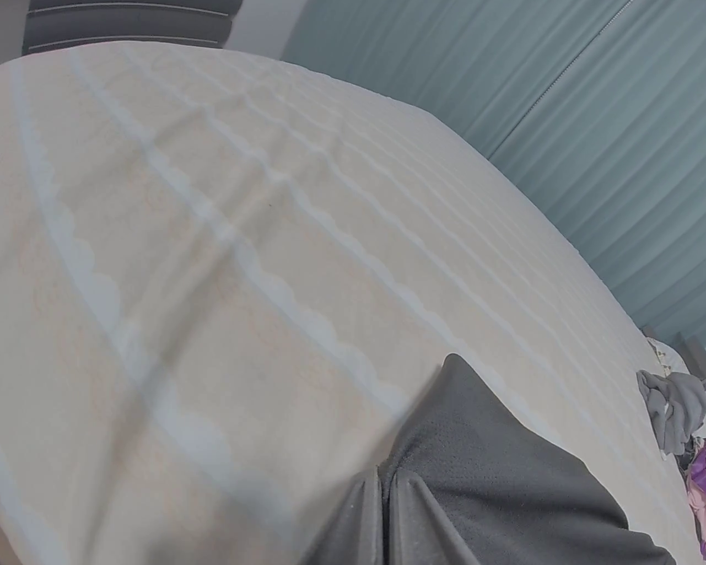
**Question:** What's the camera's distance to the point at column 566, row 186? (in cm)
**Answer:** 120.9 centimeters

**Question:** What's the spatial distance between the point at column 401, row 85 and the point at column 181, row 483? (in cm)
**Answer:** 189.3 centimeters

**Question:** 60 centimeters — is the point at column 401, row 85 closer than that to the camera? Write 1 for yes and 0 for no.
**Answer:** 0

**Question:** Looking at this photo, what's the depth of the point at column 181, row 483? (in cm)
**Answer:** 7.6 centimeters

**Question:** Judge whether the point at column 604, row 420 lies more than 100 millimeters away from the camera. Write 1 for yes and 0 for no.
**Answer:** 1

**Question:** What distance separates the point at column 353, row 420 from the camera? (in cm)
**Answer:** 12.1 centimeters

